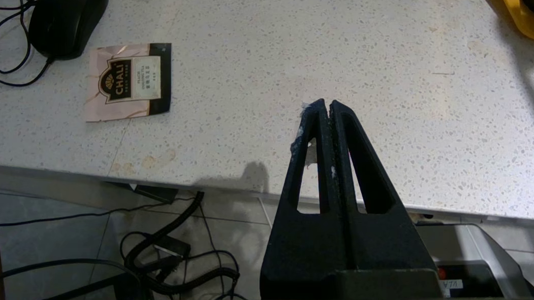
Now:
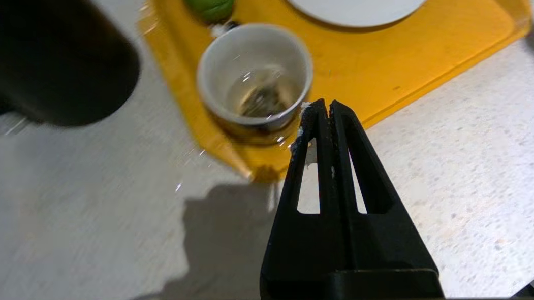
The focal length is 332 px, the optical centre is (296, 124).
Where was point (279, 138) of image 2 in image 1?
hidden
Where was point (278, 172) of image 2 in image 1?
hidden
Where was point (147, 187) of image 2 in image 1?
[209, 154]
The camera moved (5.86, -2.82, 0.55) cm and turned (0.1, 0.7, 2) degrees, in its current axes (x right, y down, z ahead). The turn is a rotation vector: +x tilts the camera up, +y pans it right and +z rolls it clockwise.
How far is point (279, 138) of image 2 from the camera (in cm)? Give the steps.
Match in image 1: hidden, so can't triangulate
Depth by eye ≈ 33.8 cm
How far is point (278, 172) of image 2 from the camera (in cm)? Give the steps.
Match in image 1: hidden, so can't triangulate
Depth by eye ≈ 33.0 cm
